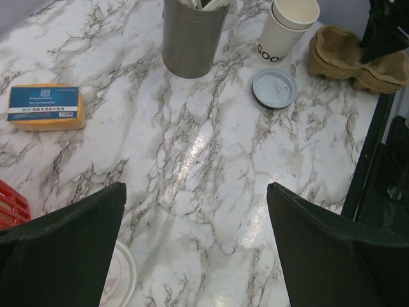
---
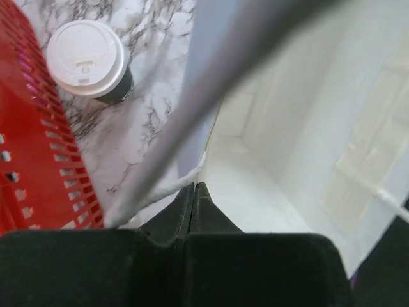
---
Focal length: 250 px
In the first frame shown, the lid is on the right.
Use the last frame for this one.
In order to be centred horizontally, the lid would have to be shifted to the right.
